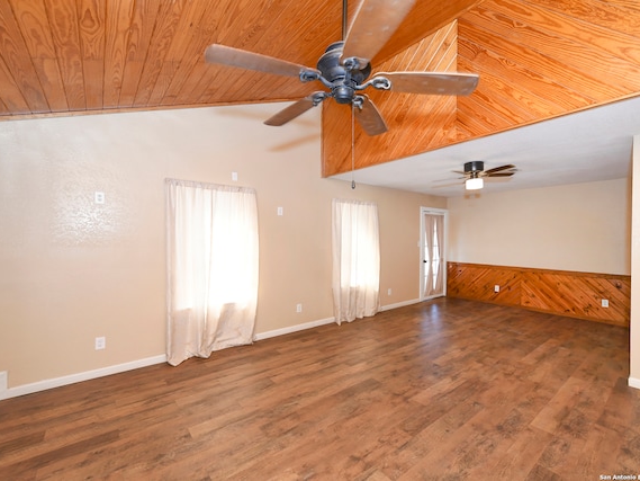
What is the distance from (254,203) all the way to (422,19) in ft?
8.92

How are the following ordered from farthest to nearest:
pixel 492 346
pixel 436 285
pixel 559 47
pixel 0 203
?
pixel 436 285 > pixel 492 346 > pixel 0 203 > pixel 559 47

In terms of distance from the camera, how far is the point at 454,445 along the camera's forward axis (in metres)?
1.98

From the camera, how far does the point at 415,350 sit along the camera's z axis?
11.9ft

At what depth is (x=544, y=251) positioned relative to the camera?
5.39m

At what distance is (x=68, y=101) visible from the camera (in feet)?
9.22

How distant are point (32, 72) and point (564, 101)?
12.8ft

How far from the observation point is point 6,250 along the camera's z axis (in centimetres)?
278

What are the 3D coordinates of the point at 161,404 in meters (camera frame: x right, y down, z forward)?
(-1.35, 1.41, 2.61)

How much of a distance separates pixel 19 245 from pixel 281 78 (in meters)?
2.99

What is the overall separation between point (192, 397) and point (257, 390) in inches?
21.9

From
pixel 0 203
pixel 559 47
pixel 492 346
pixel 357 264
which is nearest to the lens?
pixel 559 47

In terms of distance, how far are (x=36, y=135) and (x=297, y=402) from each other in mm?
3415

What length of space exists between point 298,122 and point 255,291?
100.0 inches

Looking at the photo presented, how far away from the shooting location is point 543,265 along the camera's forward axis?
540 centimetres

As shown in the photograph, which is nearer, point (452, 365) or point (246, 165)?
point (452, 365)

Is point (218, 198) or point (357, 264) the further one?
point (357, 264)

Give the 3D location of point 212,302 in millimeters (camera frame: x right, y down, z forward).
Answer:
(-1321, 764, 3729)

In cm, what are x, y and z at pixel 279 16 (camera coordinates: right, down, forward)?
(-31, -174, 231)

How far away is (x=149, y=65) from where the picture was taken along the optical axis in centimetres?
249

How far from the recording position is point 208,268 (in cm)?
368

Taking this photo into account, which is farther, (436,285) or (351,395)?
(436,285)

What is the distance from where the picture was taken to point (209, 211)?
12.1 feet
